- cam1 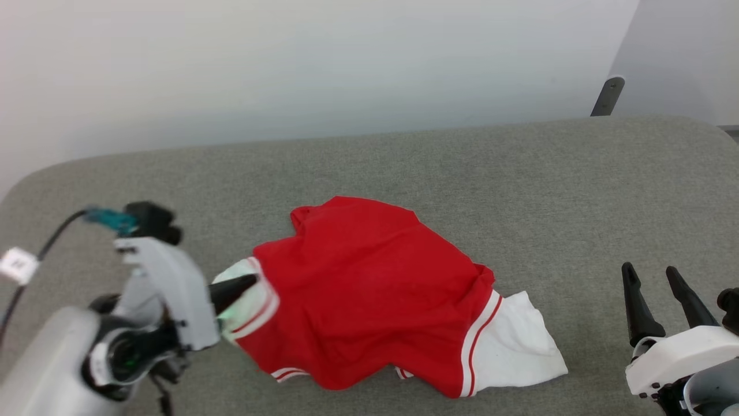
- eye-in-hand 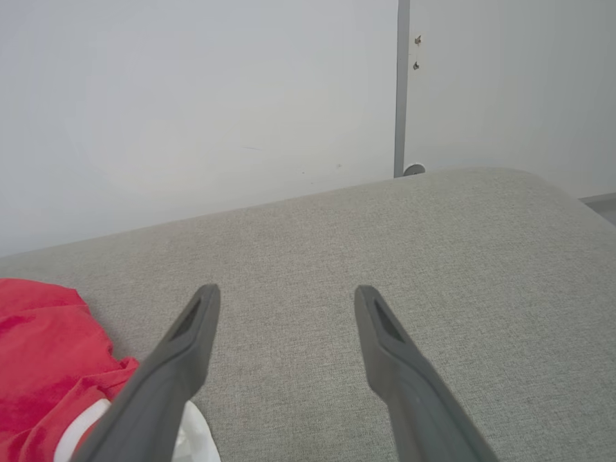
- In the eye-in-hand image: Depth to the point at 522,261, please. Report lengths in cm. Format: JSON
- {"estimate_cm": 30.7}
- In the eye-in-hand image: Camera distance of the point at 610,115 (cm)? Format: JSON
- {"estimate_cm": 71.2}
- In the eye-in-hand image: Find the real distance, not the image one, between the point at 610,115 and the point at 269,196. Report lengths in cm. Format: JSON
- {"estimate_cm": 70.3}
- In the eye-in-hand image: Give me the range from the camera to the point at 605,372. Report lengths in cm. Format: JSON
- {"estimate_cm": 22.5}
